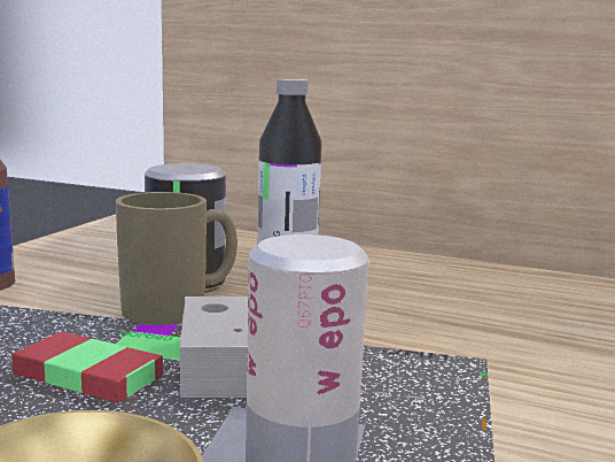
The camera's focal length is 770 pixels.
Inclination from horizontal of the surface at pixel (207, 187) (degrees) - 90°
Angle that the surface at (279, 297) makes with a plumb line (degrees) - 0°
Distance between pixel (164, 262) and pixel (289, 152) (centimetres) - 18 centimetres
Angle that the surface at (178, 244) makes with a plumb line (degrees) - 0°
